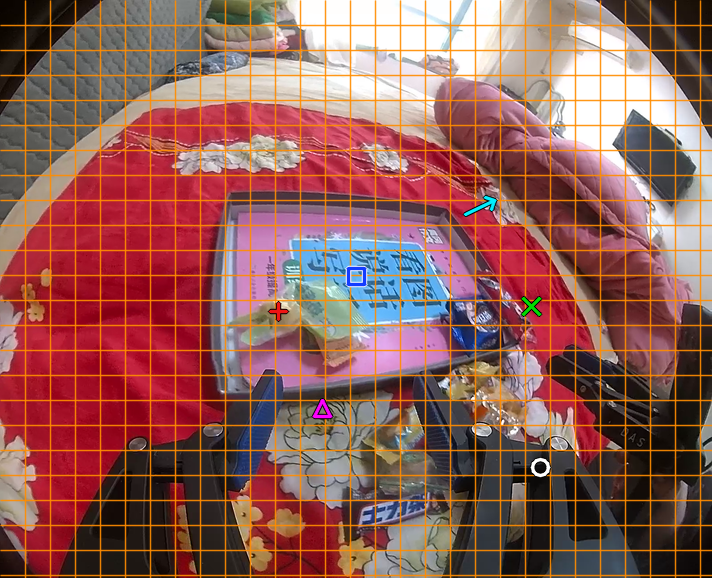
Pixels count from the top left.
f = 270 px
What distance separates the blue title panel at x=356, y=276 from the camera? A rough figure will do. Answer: 28 cm
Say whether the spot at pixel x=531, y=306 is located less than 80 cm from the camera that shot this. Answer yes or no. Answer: yes
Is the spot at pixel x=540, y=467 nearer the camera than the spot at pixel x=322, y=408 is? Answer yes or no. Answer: yes
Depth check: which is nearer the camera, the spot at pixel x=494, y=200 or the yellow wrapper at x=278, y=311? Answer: the yellow wrapper at x=278, y=311
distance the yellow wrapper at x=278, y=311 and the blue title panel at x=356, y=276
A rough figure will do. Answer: 11 cm
